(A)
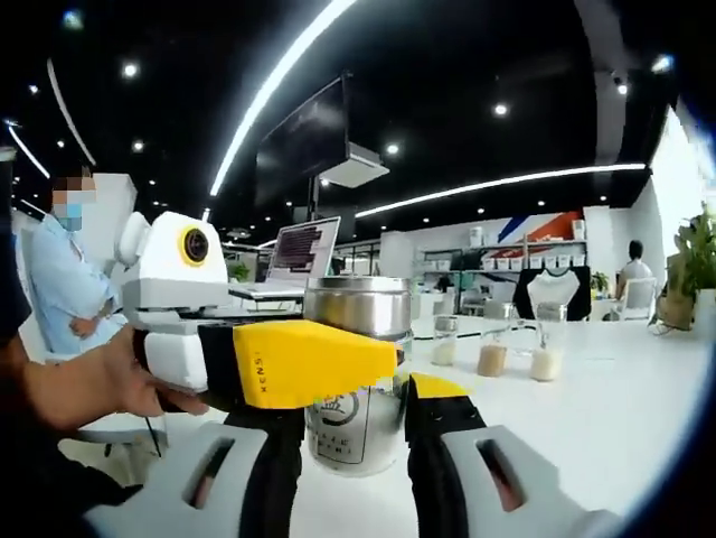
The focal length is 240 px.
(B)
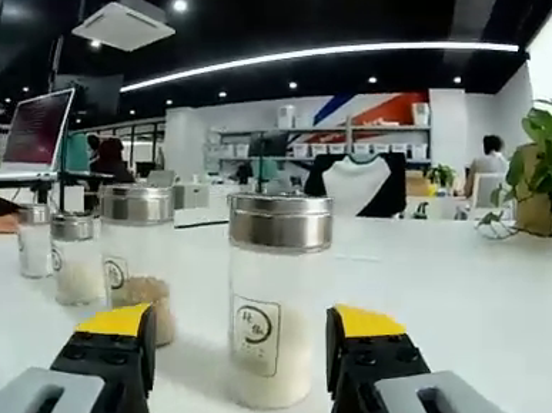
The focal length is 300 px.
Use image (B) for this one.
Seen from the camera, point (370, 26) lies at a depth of 3.367 metres.
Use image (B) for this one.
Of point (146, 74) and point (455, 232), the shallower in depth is point (455, 232).
